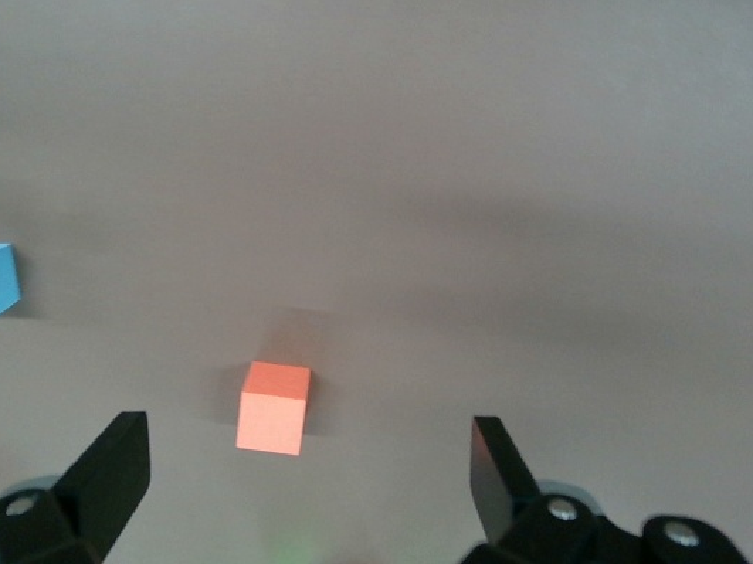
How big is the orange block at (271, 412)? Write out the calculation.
Physical size ~ 8.4 cm
Opposite edges: (267, 451), (278, 364)
Size in pixels = sqrt((278 - 267)**2 + (451 - 364)**2) = 88 px
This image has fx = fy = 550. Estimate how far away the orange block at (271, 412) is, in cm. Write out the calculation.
Distance = focal length * physical size / size in pixels = 550 * 8.4 / 88 = 52.5 cm
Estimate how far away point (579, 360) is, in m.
0.570
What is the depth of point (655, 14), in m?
0.474
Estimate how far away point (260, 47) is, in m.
0.479
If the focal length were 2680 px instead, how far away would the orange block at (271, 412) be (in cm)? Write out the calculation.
Distance = focal length * physical size / size in pixels = 2680 * 8.4 / 88 = 255.8 cm
